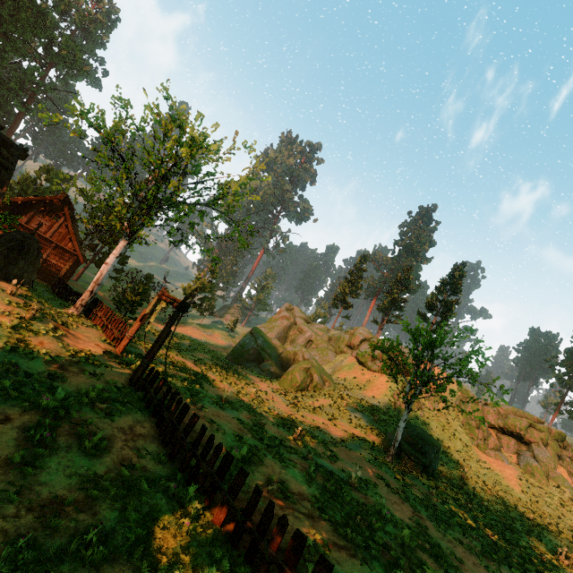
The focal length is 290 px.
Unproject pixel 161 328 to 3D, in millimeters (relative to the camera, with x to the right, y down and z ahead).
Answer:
(-17642, 5881, 40469)

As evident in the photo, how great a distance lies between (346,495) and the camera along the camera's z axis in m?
11.1

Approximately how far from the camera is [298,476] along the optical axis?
35.6 ft

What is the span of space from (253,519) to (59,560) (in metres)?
4.14

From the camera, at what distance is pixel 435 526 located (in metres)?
13.5

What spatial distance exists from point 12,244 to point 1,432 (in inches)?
592

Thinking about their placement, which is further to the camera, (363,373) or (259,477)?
(363,373)

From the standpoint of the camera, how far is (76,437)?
7383mm

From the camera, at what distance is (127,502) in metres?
6.00

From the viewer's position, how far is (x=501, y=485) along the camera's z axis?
936 inches

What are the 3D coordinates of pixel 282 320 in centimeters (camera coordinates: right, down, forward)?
(-73, 610, 5206)

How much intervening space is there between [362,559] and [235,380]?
703 inches

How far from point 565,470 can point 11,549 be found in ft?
140

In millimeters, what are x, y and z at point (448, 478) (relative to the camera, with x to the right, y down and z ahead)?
(11911, 14077, 21000)

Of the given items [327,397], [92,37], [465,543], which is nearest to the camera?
[465,543]

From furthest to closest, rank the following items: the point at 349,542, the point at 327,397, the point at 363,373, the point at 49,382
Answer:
the point at 363,373, the point at 327,397, the point at 49,382, the point at 349,542

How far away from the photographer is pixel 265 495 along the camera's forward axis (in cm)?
866

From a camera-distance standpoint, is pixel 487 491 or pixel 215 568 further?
pixel 487 491

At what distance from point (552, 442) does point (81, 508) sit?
1655 inches

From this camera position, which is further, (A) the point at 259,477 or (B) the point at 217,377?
(B) the point at 217,377

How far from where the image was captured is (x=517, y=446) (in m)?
29.8

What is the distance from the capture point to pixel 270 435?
1361 cm

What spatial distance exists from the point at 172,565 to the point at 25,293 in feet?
53.8
